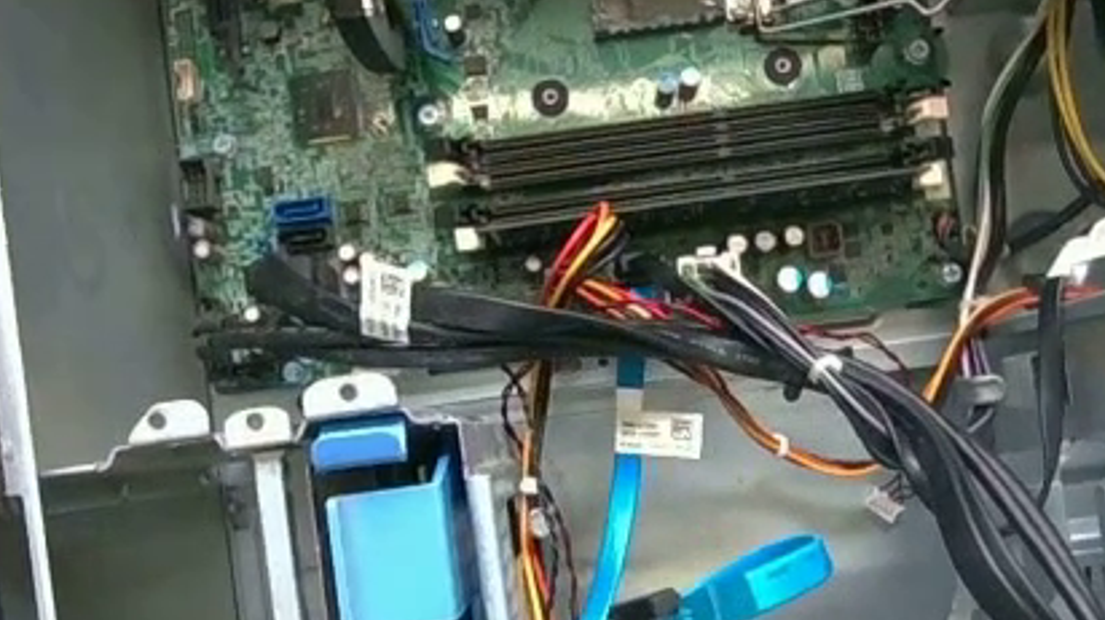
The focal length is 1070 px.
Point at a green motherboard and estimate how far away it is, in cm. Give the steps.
Position in the image: (575, 38)
Edge pixels: (168, 37), (932, 28)
Span in pixels = √((932 - 168)² + (37 - 28)²) = 764 px
Actual span ≈ 24.7 cm
Distance from the camera = focal length × actual span / span in pixels = 1070 × 24.7 / 764 = 34.6 cm
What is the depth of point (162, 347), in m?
0.31
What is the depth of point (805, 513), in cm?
35.8
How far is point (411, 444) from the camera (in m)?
0.21
